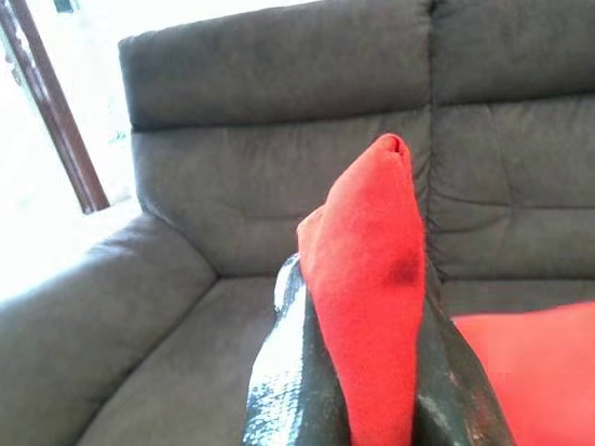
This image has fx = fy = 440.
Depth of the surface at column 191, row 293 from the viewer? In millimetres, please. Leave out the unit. 844
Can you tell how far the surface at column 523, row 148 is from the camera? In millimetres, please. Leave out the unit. 695
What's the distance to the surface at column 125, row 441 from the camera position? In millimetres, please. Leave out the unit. 566
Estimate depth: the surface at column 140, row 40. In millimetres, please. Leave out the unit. 914
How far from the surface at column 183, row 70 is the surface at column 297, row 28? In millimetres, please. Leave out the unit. 244
